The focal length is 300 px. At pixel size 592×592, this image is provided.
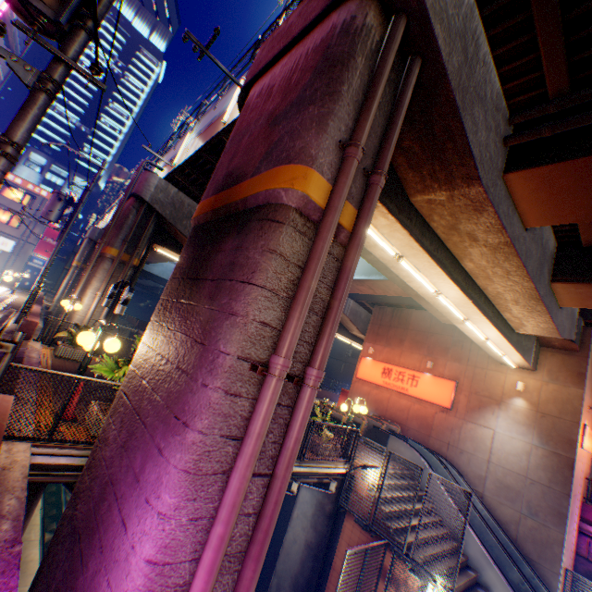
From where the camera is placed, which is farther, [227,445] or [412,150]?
[412,150]

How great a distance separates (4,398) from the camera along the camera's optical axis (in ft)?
14.5

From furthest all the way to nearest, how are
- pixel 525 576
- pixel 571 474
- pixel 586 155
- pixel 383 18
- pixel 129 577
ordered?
1. pixel 571 474
2. pixel 525 576
3. pixel 586 155
4. pixel 383 18
5. pixel 129 577

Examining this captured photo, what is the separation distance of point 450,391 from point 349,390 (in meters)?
7.17

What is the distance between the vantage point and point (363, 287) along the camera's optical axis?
16062mm

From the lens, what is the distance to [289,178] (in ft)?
11.4

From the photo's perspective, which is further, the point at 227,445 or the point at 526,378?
the point at 526,378

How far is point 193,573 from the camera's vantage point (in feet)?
9.61

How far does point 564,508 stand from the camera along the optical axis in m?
12.4

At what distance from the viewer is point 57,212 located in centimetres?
1576

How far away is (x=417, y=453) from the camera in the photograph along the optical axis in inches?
516

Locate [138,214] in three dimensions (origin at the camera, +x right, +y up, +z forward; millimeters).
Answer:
(-7880, 4090, 14789)

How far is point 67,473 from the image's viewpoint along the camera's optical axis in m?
5.48

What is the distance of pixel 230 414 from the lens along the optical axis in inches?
122

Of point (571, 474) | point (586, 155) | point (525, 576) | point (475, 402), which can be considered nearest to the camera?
point (586, 155)

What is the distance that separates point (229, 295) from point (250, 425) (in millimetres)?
1394

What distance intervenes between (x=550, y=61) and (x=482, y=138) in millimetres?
1640

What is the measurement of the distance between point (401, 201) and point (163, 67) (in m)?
90.4

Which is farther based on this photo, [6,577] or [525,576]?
[525,576]

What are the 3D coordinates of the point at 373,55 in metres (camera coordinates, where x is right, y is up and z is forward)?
(1.05, 3.27, 4.03)

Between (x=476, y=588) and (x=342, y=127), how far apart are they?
46.8 ft

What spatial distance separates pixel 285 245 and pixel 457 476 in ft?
56.4

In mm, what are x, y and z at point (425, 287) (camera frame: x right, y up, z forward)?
(4017, 272, 9148)
